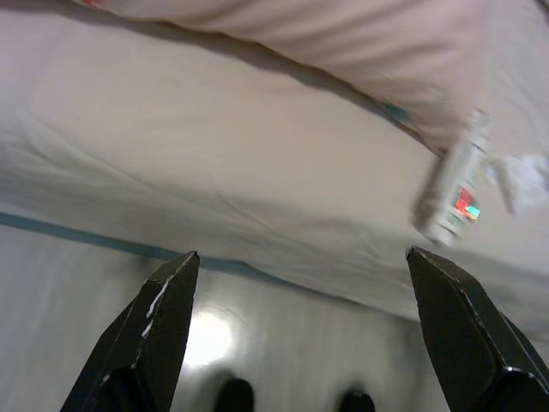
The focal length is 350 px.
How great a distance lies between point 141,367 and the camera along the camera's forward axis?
2.70 inches

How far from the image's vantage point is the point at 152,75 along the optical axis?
245mm

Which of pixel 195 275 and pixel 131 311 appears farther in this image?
pixel 195 275

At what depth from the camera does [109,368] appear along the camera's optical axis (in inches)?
2.57

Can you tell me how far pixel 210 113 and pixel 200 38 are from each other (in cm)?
6.2

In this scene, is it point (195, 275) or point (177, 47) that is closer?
point (195, 275)

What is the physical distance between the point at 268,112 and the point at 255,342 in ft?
1.78

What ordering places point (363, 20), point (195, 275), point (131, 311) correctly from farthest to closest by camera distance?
1. point (363, 20)
2. point (195, 275)
3. point (131, 311)

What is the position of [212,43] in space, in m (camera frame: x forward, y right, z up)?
(0.260, -0.048, 0.121)

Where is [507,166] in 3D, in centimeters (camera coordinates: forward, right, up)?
(30.3, 20.2, 3.4)

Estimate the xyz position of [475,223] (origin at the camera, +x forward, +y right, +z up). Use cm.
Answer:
(28.0, 16.1, -1.5)

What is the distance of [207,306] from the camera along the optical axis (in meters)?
0.68

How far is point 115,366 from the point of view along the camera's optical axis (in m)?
0.07

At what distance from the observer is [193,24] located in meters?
0.25

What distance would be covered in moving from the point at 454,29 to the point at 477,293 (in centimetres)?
20.7

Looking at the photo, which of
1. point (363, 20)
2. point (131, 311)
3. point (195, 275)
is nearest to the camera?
point (131, 311)

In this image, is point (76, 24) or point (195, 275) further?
point (76, 24)

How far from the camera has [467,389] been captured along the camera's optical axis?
7.4cm

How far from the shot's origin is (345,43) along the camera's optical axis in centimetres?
24.0

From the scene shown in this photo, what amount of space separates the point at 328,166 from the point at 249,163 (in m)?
0.06

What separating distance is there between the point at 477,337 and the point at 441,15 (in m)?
0.21

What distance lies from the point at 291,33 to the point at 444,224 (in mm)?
184

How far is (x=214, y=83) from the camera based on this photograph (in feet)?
0.83
